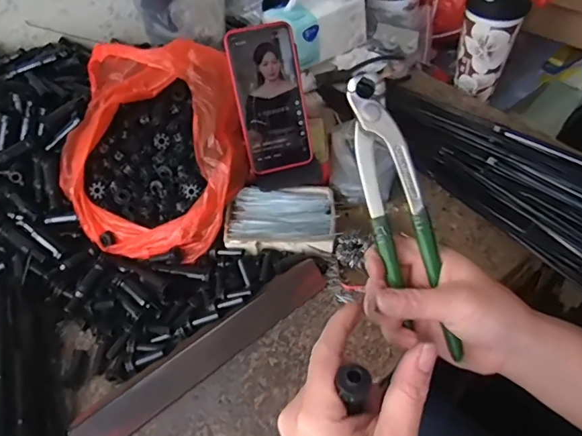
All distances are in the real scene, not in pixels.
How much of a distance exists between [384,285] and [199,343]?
0.236 metres

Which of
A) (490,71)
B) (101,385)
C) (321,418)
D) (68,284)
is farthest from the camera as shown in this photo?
(490,71)

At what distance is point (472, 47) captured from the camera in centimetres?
74.5

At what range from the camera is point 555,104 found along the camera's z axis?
1040 mm

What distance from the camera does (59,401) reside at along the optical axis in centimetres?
46.2

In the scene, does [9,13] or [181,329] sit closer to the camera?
[181,329]

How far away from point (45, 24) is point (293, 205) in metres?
0.474

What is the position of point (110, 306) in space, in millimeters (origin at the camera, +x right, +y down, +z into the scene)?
(-192, 94, 506)

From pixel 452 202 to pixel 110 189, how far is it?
0.421 m

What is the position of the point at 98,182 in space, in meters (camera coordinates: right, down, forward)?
(-0.228, -0.043, 0.565)

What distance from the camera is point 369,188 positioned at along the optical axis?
12.84 inches

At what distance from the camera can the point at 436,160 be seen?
62.6cm

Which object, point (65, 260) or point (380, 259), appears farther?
point (65, 260)

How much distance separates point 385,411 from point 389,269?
10.1 centimetres

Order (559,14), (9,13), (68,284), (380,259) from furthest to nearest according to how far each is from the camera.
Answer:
(559,14) > (9,13) > (68,284) > (380,259)

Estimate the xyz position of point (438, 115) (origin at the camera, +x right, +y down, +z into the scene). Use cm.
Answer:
(20.7, -14.5, 67.9)

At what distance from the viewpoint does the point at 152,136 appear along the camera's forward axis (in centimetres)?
59.1

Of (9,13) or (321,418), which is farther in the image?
(9,13)

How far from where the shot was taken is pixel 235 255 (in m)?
0.539

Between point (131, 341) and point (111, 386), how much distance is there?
4.7cm

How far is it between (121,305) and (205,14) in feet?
1.470

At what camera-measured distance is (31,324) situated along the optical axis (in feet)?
1.645

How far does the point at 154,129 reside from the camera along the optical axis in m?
0.595
